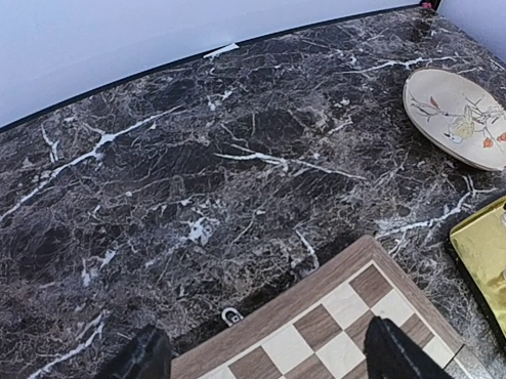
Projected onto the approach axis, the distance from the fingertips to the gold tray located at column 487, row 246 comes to 8.0 inches.
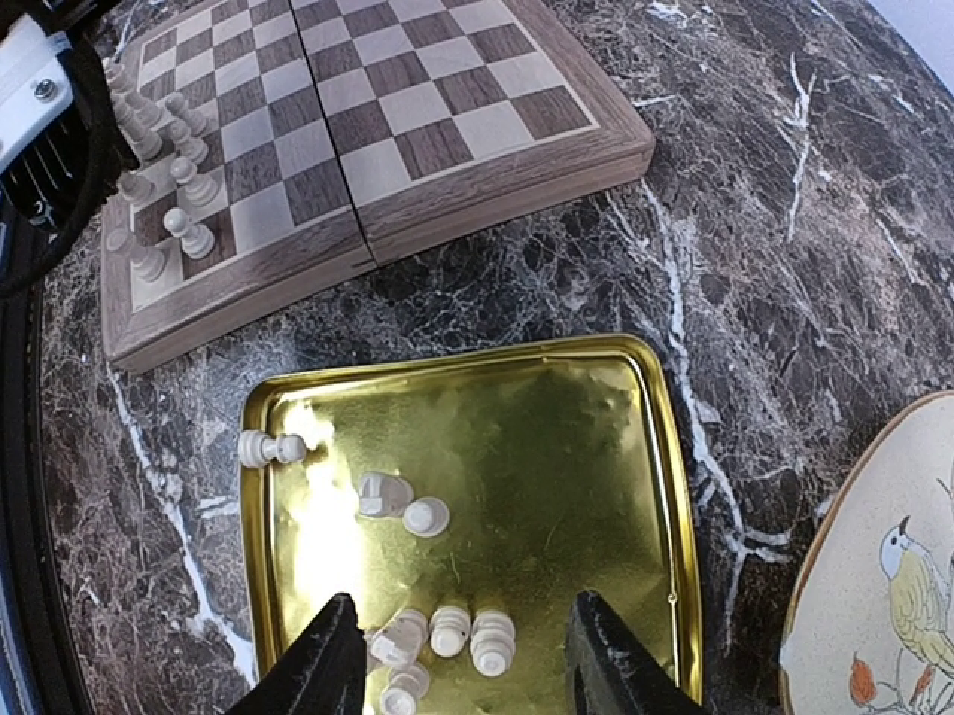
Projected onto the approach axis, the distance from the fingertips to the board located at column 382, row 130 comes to 7.5 inches.
